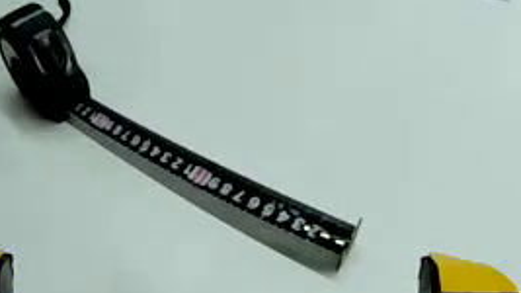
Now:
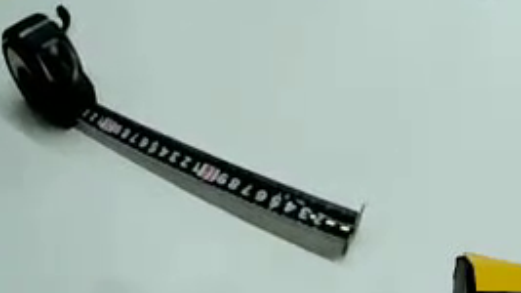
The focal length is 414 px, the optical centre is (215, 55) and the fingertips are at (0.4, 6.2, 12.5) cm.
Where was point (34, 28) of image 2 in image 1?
[27, 18]
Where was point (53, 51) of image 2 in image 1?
[45, 43]
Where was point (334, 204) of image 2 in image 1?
[329, 215]
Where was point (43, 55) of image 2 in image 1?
[35, 46]
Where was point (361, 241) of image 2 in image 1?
[356, 256]
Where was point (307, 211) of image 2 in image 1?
[301, 222]
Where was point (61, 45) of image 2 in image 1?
[54, 37]
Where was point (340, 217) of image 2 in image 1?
[335, 230]
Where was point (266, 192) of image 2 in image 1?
[259, 199]
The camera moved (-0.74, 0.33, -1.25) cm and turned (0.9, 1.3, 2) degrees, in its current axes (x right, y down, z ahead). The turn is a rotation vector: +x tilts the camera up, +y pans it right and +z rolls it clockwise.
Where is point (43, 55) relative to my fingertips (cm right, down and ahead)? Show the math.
Same point in image 1: (35, 46)
Lens distortion: too large to triangulate
Depth ≈ 30.8 cm
Right of the camera ≈ -13.6 cm
Down from the camera ≈ 0.0 cm
Offset = (right, down, depth) − fingertips = (-13.6, 0.0, 30.8) − (0.4, 6.2, 12.5) = (-14.0, -6.2, 18.3) cm
Is that point where the fingertips would close? no
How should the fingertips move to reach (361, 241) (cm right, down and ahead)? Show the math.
Same point in image 1: (356, 256)
Lens distortion: too large to triangulate
Depth ≈ 21.4 cm
Right of the camera ≈ 8.6 cm
Down from the camera ≈ 10.8 cm
Offset = (right, down, depth) − fingertips = (8.6, 10.8, 21.4) − (0.4, 6.2, 12.5) = (8.2, 4.6, 8.9) cm
Is that point where the fingertips would close? no
